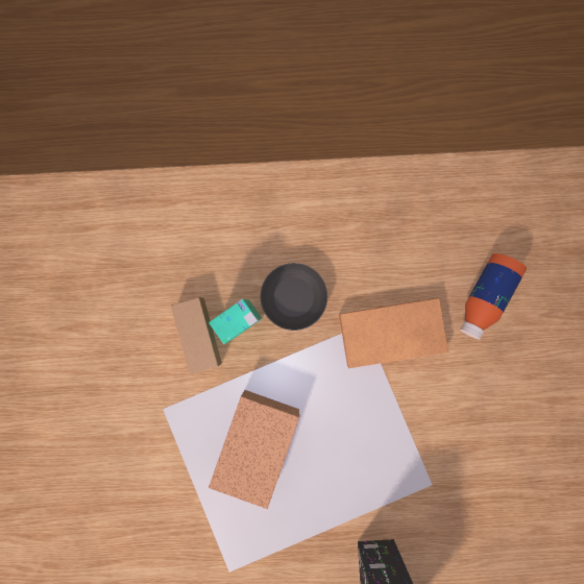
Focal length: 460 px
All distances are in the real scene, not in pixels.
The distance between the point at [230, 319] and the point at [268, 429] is 16 centimeters.
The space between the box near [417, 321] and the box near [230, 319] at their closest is 11 centimeters.
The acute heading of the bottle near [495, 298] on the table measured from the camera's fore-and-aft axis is 31 degrees.
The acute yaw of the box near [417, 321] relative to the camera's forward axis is 83 degrees.
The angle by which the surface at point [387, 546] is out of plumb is 0 degrees.
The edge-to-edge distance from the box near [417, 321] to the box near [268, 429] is 10 centimeters.
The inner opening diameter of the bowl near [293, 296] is 9 centimeters.
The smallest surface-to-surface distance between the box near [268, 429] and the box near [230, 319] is 8 centimeters.
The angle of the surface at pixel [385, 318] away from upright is 90 degrees.
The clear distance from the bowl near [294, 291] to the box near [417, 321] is 2 centimeters.
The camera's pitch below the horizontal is 88 degrees.
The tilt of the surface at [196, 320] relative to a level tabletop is 0 degrees.
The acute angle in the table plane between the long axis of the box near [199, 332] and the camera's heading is 14 degrees.
